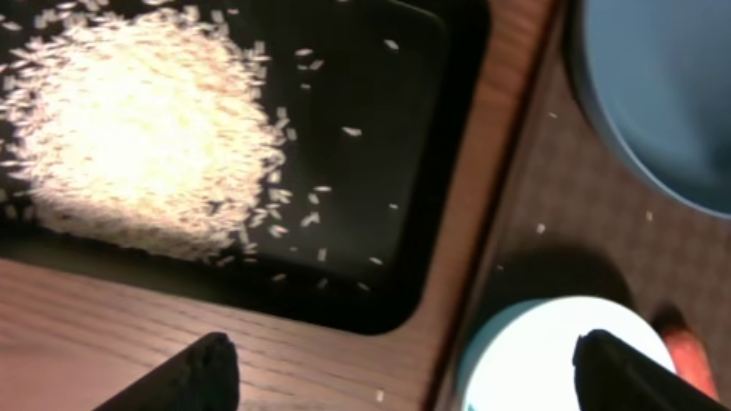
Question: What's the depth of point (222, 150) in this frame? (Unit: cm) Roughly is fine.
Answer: Roughly 27 centimeters.

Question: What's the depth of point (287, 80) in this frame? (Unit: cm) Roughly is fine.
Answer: Roughly 27 centimeters.

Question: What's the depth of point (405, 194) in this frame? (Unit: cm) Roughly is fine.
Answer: Roughly 28 centimeters.

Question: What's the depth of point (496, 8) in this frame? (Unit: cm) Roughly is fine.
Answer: Roughly 29 centimeters.

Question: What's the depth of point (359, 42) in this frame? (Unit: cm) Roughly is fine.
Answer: Roughly 27 centimeters.

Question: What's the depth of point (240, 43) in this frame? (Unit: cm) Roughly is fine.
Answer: Roughly 27 centimeters.

